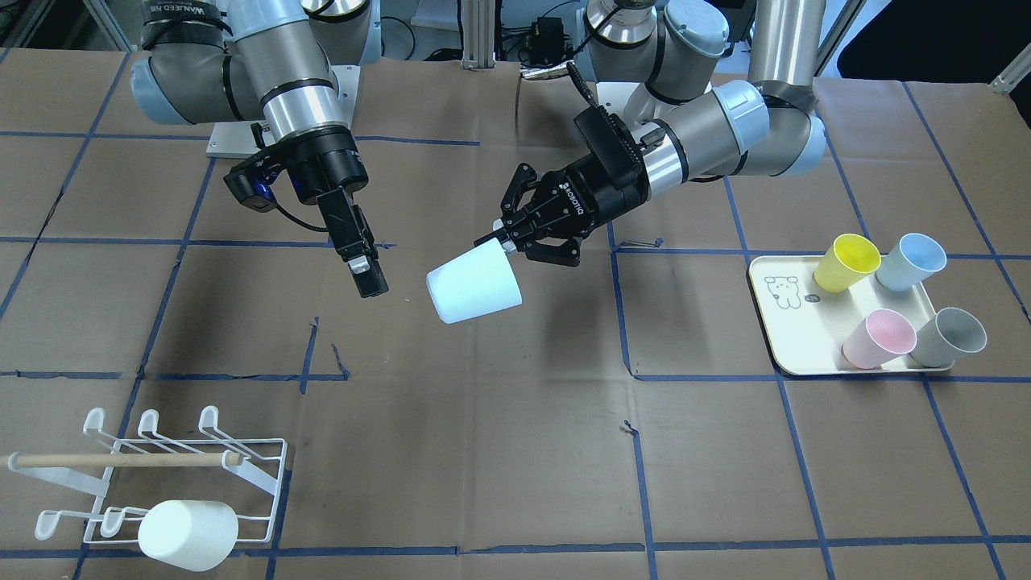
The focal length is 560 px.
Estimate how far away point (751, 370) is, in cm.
87.8
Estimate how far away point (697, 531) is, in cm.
76.0
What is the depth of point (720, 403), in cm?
85.6
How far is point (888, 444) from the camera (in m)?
0.834
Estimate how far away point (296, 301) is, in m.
0.903
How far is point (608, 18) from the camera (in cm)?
88.5
